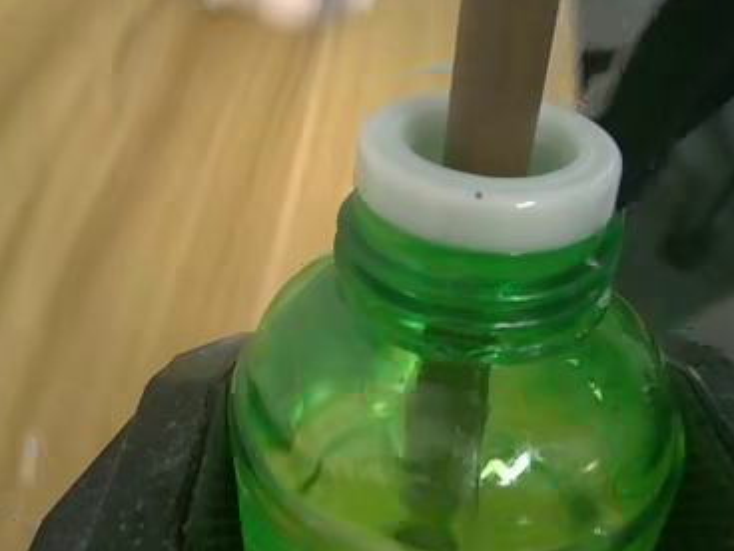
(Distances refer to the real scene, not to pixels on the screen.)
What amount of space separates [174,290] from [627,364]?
0.553ft

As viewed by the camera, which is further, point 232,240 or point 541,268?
point 232,240

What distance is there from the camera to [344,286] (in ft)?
0.223

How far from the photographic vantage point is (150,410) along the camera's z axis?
7.3 centimetres

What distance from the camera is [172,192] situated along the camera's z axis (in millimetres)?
242

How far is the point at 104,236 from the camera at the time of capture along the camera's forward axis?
0.229 m

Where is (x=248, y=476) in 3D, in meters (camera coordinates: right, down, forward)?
(-0.011, 0.018, 0.071)

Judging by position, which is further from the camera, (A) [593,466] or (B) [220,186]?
(B) [220,186]

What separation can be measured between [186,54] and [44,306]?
114 mm

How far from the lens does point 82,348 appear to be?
20.6 cm

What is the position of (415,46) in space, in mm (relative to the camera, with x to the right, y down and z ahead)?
(18, -87, 303)

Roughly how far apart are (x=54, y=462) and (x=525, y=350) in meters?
0.155

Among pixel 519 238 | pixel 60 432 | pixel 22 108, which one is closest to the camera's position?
pixel 519 238

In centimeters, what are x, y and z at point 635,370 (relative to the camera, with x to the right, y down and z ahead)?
(2.4, 0.8, 7.1)

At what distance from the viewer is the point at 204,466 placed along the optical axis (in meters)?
0.067

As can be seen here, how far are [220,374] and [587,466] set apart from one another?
0.116 ft

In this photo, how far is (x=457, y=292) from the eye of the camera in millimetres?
62

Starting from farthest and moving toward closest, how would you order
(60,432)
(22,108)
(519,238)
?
(22,108) > (60,432) > (519,238)

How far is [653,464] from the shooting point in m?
0.070

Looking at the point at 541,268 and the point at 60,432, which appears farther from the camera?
the point at 60,432

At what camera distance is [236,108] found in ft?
0.883

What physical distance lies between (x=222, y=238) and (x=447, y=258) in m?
0.180
